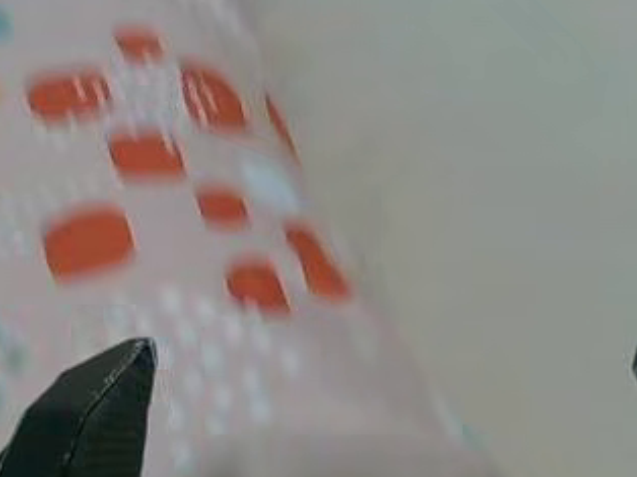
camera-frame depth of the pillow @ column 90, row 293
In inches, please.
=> It's about 10 in away.
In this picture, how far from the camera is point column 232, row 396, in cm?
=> Approximately 23 cm.
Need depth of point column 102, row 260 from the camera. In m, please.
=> Roughly 0.26 m.
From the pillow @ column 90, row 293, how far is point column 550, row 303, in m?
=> 0.24 m or so.
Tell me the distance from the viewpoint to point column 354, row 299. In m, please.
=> 0.31 m.
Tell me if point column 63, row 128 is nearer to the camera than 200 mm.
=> no
